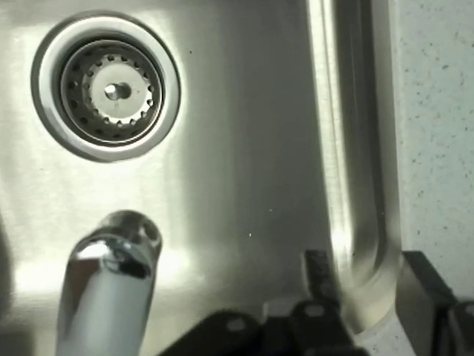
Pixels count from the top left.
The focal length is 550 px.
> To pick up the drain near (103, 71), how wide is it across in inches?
The drain near (103, 71): about 4.6 inches.
